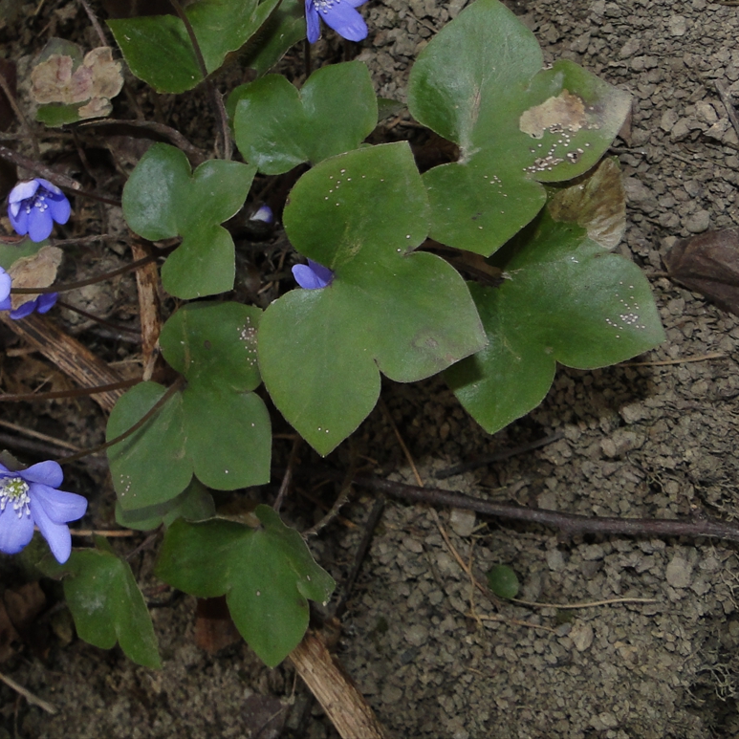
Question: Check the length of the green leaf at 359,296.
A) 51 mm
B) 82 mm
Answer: A

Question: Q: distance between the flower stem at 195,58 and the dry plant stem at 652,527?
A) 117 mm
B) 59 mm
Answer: A

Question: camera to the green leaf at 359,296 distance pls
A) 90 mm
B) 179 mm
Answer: B

